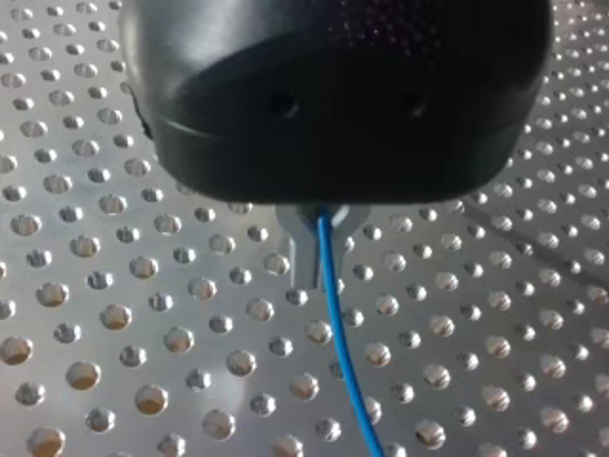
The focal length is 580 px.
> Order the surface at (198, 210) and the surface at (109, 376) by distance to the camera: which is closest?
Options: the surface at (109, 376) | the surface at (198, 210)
the surface at (109, 376)
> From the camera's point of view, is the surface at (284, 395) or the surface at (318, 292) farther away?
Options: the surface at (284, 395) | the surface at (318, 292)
the surface at (318, 292)
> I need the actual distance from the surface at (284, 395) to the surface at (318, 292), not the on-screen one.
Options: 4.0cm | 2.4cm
4.0cm
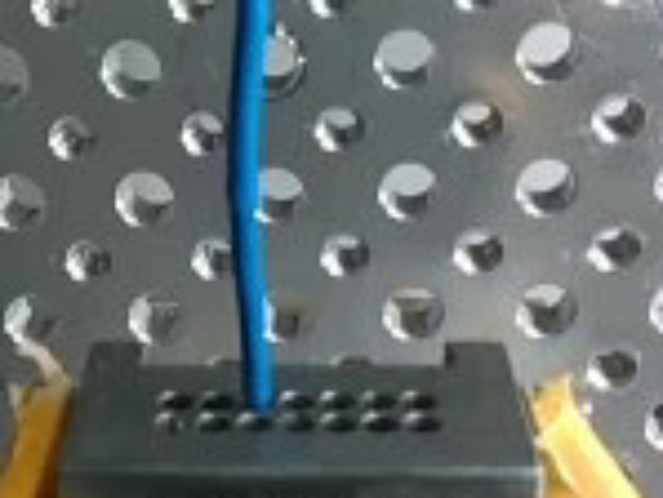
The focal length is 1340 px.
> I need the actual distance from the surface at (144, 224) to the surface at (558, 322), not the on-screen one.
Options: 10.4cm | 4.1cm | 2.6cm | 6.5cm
6.5cm
